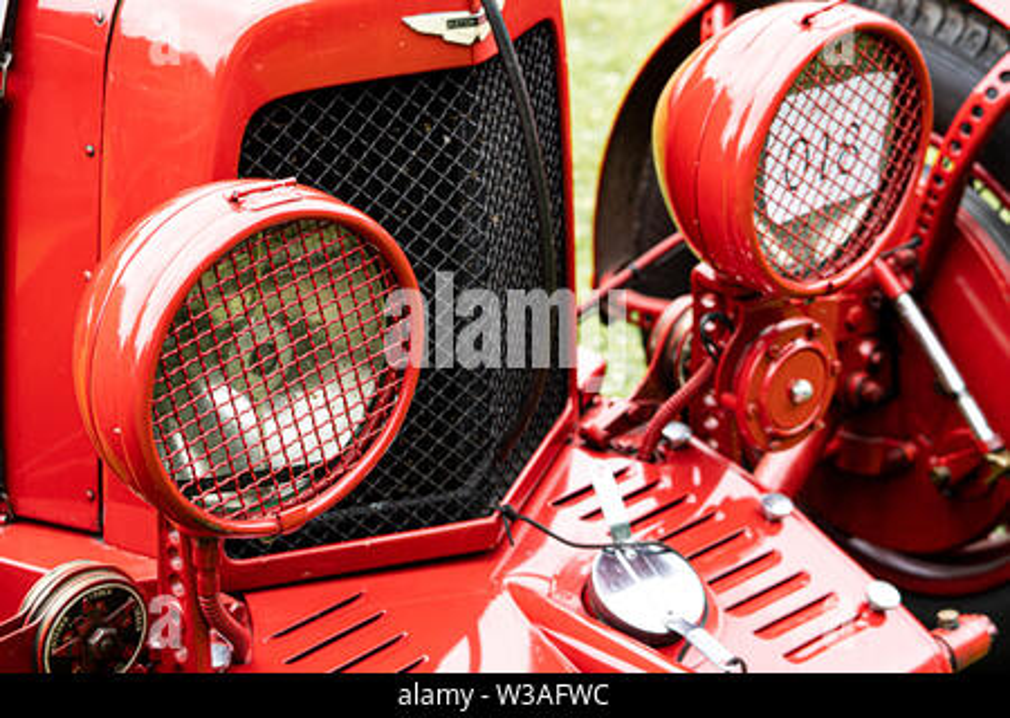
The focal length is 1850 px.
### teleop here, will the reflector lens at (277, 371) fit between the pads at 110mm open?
no

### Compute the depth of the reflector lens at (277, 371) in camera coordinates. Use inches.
roughly 46.9in

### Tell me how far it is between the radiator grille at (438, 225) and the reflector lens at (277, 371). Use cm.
roughly 23.3cm

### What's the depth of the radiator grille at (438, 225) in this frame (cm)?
roughly 137.4cm

